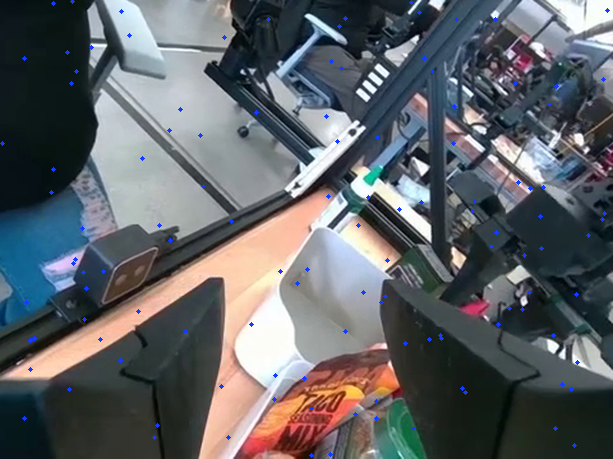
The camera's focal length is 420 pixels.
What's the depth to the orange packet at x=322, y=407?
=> 10.2 inches
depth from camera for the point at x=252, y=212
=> 19.6 inches
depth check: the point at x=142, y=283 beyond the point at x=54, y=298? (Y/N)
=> Y
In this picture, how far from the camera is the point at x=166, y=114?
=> 84.6 inches
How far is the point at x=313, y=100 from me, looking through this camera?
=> 92.9 inches
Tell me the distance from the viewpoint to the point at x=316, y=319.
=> 16.7 inches
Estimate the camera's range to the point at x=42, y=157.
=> 21.2 inches
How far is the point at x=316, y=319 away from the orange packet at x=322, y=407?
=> 6.6 inches
